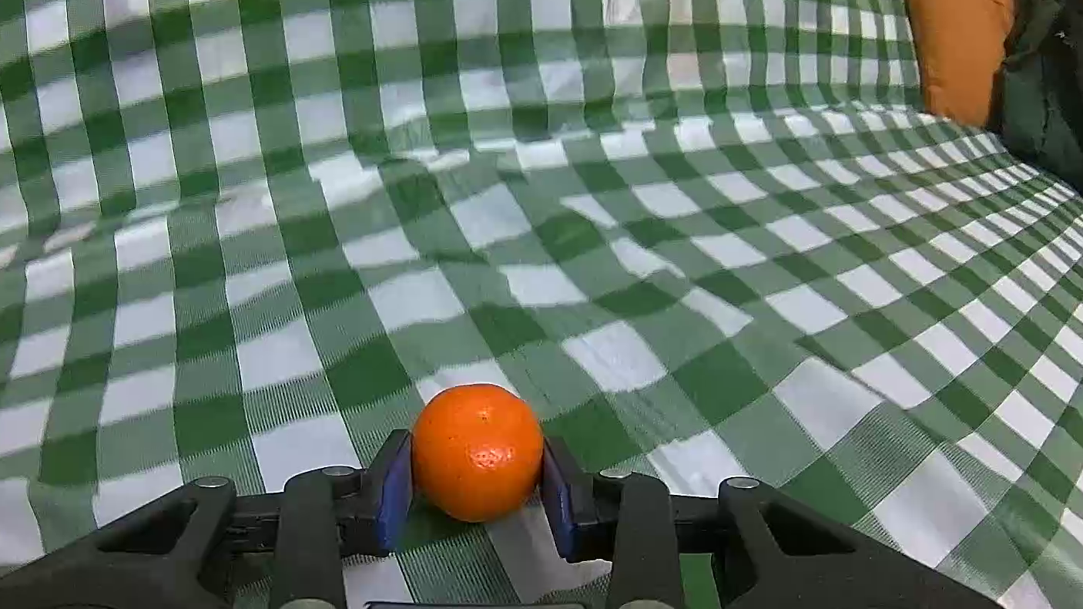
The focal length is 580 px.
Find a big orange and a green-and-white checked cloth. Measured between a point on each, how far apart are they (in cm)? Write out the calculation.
Big orange: pixel (476, 450), depth ≈ 12.6 cm
Green-and-white checked cloth: pixel (271, 120), depth ≈ 36.3 cm
Offset across the image ≈ 21.5 cm
Depth offset = 36.3 - 12.6 = 23.7 cm
Distance = sqrt(offset across the image^2 + depth offset^2) = sqrt(21.5^2 + 23.7^2) = 32.0 cm
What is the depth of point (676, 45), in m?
0.433
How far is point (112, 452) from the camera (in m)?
0.172
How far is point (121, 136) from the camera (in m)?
0.327
